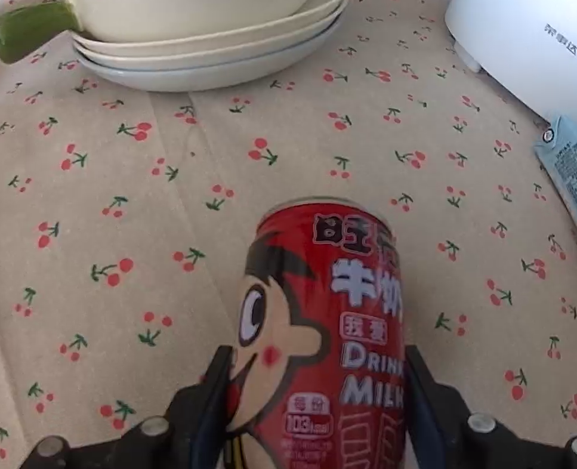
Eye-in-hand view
Q: The point at (x=71, y=104): less than 8 centimetres from camera? (Y/N)
A: N.
Q: The point at (x=71, y=104) from the cherry-print tablecloth located at (x=92, y=222), distance? Round it. Spell it out.
A: Eight centimetres.
Q: So how far away from us is the point at (x=157, y=369) in this picture? Round it. Spell it out.
A: Twelve centimetres.
Q: Compare the red milk can located at (x=320, y=359) with the cherry-print tablecloth located at (x=92, y=222): which one is closer to the camera?
A: The red milk can.
